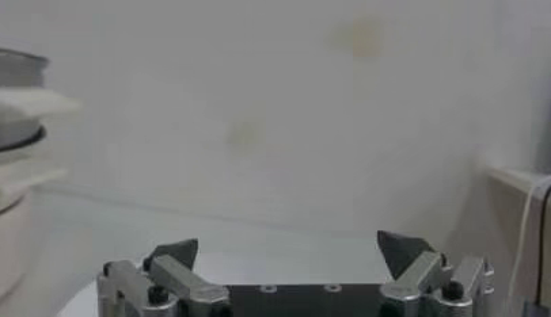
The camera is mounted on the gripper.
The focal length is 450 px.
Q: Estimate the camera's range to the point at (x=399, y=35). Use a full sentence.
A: The range from the camera to the point at (x=399, y=35) is 70.7 cm.
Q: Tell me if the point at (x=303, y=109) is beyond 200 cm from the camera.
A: No.
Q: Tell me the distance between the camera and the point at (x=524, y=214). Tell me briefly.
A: The point at (x=524, y=214) is at a depth of 60.0 cm.
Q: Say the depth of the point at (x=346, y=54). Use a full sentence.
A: The estimated depth of the point at (x=346, y=54) from the camera is 70.5 cm.
